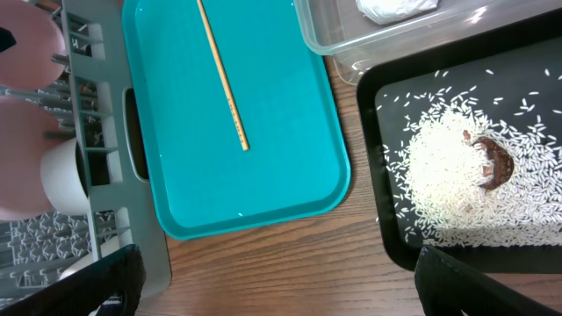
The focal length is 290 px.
(1) What's the camera's distance to the teal tray at (226, 189)? In cm, please.
Solution: Approx. 38.8 centimeters.
(2) Give the horizontal offset in the image from the fingertips to the teal tray at (226, 189). In cm, please.
Solution: 7.2 centimeters to the left.
(3) Relative to my gripper, is the black tray at (528, 259) on the left or the right?
Solution: Right.
(4) Can you tell how far the black tray at (528, 259) is from the camera? In cm, please.
Solution: Approx. 23.3 centimeters.
